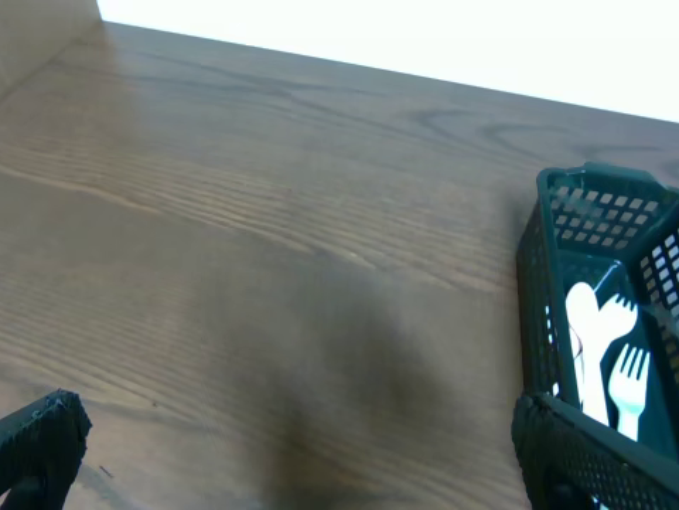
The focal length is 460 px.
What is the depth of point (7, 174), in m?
0.497
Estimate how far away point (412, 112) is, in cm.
58.0
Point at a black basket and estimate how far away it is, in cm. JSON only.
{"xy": [620, 234], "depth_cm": 41.2}
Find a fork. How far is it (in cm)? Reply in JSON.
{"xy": [625, 383], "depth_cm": 35.1}
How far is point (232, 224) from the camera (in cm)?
45.6
